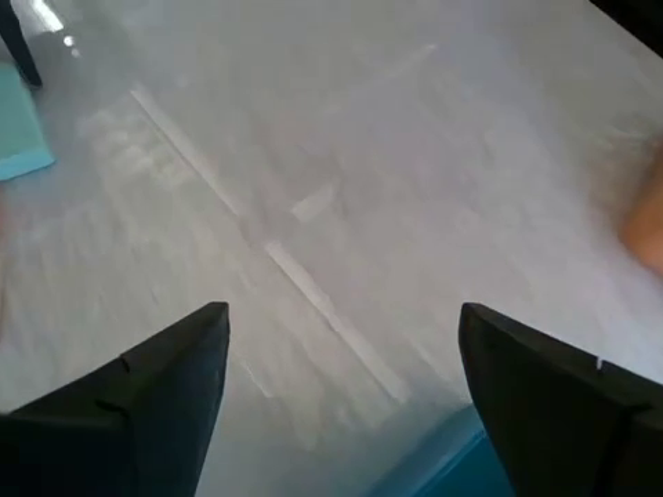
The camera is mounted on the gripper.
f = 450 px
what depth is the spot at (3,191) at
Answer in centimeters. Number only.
22.0
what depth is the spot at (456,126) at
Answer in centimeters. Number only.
27.8
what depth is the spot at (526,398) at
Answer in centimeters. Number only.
8.4
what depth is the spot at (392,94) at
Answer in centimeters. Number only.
28.0
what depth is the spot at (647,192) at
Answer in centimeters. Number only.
25.8
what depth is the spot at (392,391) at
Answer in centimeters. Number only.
21.5
